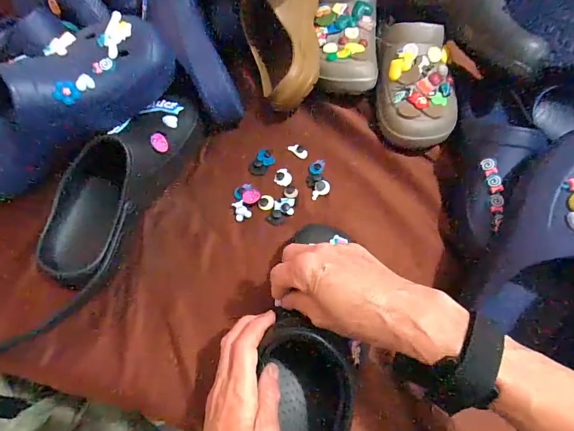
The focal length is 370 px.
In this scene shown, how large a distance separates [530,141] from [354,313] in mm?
317

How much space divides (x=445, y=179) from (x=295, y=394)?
0.330m

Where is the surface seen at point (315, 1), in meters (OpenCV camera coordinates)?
(0.043, -0.322, 0.553)

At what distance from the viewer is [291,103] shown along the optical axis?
0.507 metres

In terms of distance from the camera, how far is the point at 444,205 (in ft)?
1.574

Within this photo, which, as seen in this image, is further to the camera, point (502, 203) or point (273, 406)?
point (502, 203)

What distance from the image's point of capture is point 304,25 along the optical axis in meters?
0.518

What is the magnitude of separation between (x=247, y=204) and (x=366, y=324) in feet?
0.848

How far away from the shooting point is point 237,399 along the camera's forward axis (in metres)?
0.286

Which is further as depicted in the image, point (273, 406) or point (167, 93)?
point (167, 93)

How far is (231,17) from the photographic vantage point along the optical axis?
1.779 ft

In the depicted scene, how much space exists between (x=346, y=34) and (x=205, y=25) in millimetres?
208

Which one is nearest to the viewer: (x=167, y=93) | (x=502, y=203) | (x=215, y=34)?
(x=502, y=203)

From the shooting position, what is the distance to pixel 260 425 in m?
0.286

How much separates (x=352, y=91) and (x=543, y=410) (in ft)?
1.417

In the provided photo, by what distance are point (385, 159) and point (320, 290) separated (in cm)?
30.9

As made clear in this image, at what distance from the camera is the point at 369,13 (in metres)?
0.552

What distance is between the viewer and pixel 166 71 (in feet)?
1.530

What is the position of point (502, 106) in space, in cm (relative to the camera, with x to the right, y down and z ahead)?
(32.2, -16.2, 54.6)

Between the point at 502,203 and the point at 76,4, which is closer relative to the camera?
the point at 502,203

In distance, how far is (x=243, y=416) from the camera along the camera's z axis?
282 millimetres

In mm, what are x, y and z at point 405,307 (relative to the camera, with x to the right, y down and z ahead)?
(81, 63, 251)

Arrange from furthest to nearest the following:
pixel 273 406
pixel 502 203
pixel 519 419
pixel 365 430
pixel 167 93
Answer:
pixel 167 93, pixel 502 203, pixel 365 430, pixel 273 406, pixel 519 419
